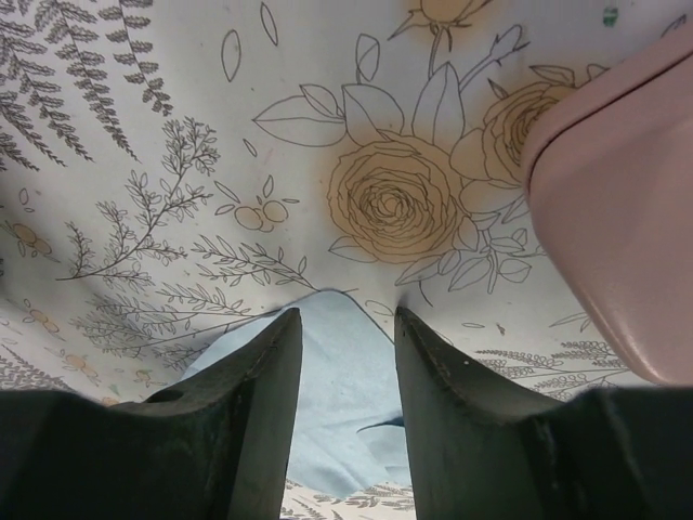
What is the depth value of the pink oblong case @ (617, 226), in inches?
3 in
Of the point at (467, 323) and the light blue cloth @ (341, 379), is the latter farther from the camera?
yes
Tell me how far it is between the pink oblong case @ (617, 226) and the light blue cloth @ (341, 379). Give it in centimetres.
13 cm
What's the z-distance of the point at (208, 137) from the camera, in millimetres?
122 mm
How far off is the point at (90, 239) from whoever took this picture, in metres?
0.16 m
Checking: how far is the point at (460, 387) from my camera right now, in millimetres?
78 mm
